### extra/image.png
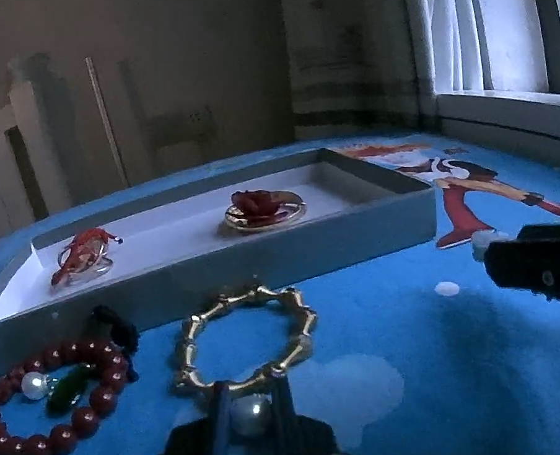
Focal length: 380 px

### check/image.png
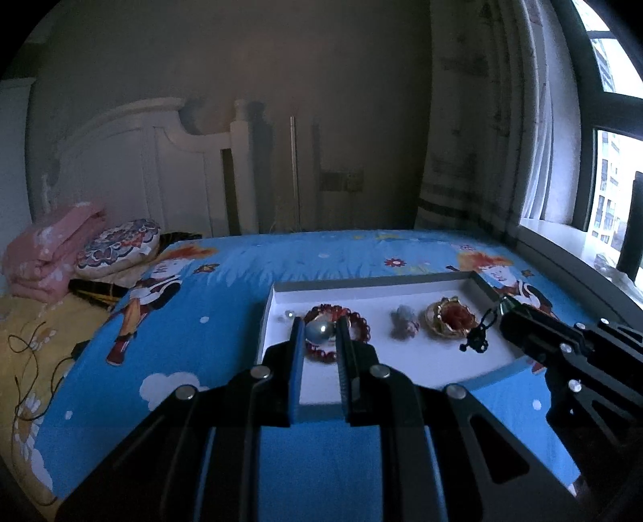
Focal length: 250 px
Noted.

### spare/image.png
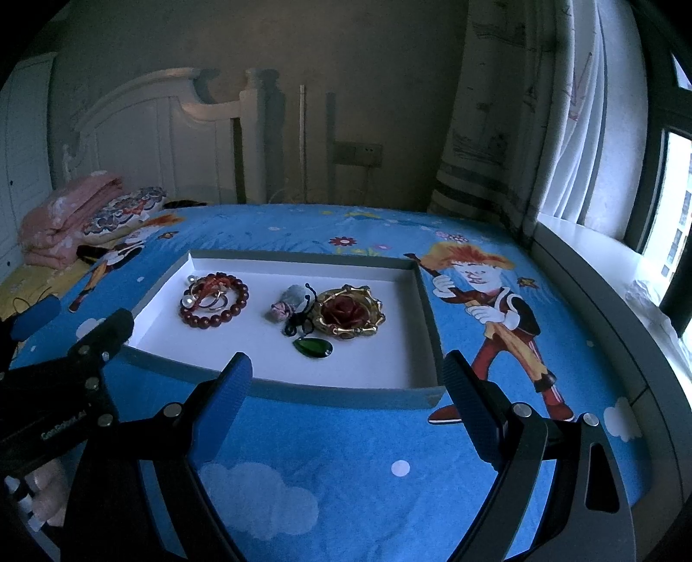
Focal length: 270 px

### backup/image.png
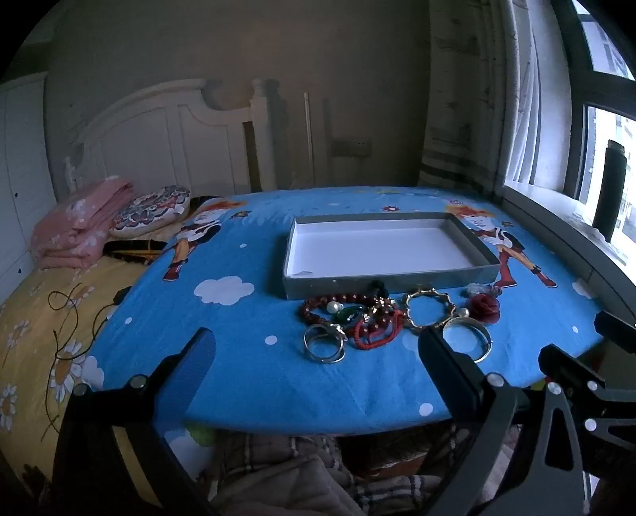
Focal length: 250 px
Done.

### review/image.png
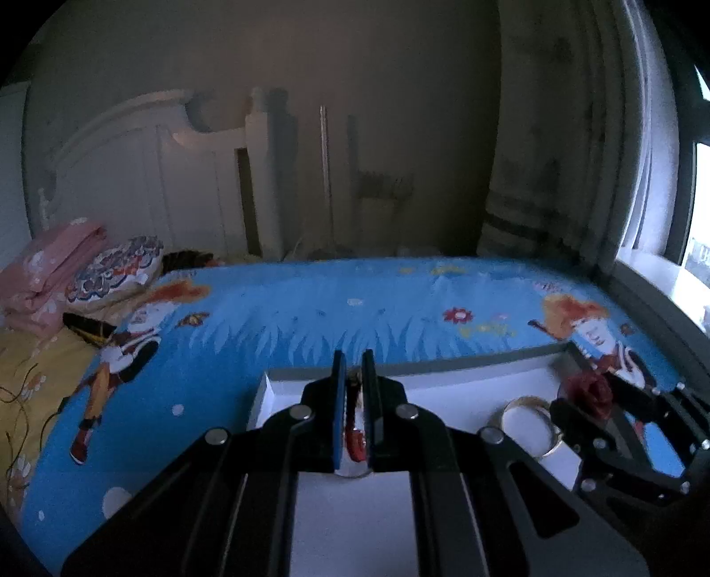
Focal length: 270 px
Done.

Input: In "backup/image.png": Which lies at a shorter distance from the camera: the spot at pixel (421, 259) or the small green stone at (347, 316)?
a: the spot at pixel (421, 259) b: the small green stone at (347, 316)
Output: b
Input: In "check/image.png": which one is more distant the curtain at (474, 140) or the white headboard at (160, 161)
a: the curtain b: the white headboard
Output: b
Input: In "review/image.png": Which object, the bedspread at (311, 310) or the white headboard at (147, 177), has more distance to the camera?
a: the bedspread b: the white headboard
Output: b
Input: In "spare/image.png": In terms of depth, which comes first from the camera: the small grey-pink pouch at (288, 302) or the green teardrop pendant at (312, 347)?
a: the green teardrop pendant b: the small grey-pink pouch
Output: a
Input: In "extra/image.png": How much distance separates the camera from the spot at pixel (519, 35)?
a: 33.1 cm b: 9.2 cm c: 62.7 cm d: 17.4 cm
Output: c
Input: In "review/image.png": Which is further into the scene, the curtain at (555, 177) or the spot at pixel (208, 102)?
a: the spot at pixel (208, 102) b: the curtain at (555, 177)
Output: a
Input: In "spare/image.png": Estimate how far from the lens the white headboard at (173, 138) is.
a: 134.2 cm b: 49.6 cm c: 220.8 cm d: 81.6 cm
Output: d
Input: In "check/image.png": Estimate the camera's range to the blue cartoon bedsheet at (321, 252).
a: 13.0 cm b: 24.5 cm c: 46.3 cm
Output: c
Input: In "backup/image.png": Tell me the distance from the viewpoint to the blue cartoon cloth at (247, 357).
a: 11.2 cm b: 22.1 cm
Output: b
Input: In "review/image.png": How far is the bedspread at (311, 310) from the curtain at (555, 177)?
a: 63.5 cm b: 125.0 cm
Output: a
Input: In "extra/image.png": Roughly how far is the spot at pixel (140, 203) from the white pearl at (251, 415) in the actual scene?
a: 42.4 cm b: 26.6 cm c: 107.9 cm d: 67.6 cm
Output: b
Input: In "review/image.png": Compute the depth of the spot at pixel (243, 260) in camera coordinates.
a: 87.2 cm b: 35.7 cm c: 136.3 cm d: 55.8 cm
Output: a
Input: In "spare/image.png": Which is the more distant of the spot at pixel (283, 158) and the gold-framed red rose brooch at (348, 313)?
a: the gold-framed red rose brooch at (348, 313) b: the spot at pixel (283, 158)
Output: b
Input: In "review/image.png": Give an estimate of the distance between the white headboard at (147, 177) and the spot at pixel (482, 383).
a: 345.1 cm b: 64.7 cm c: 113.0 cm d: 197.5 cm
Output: c
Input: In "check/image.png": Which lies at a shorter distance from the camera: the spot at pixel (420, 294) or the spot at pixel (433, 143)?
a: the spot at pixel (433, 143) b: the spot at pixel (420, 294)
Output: b
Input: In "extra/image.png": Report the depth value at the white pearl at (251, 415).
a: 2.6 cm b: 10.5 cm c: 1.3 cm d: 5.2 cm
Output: b
